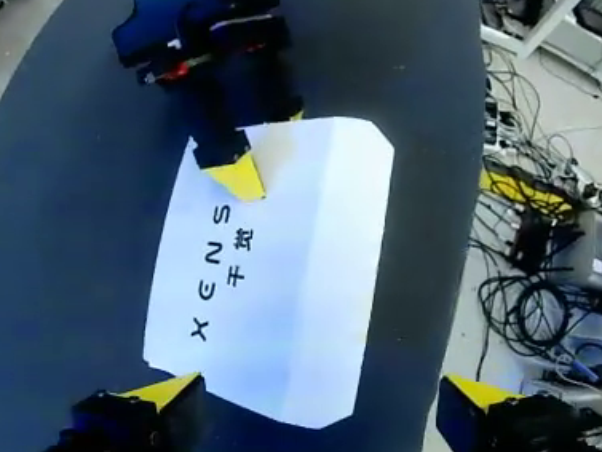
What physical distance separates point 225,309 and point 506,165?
48.03 inches

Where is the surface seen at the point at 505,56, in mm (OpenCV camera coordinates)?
(920, -818, 1215)

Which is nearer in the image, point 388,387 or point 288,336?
point 288,336

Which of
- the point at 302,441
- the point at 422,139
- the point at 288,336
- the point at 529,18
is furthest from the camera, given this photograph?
the point at 529,18

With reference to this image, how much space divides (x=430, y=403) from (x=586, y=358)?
966mm

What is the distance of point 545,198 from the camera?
1021mm

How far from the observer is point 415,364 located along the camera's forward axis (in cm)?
27.0

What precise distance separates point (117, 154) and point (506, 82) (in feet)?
4.91

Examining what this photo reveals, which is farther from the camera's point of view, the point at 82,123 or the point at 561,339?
the point at 561,339

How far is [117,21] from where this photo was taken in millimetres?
364

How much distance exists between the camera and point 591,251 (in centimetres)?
71.1

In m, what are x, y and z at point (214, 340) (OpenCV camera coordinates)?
(-0.057, 0.074, 0.206)

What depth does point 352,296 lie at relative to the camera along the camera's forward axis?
0.19m

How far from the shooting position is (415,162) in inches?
12.07

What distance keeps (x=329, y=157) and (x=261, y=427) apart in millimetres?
236

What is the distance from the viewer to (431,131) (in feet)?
1.03

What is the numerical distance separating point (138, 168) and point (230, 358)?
0.726ft

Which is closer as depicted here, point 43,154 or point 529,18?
point 43,154

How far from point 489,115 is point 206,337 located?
1290mm

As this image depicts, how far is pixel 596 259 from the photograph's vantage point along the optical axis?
698 millimetres

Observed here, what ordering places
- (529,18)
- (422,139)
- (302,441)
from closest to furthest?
(302,441) < (422,139) < (529,18)

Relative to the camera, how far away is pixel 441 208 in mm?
298

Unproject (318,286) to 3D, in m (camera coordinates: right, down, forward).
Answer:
(0.010, 0.034, 0.187)
